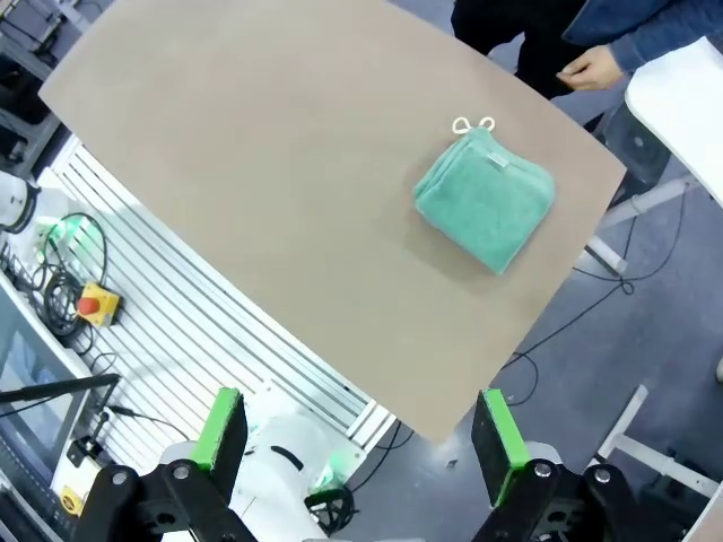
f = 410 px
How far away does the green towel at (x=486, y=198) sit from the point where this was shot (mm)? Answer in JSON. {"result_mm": 576}
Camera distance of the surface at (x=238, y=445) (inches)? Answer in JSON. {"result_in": 4.6}
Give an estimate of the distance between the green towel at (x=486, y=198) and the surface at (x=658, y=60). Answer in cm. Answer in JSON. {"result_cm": 61.7}
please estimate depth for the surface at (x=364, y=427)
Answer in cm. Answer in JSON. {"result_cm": 74.3}
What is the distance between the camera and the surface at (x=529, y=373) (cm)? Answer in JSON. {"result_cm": 146.5}
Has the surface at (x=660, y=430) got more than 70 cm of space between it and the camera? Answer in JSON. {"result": true}
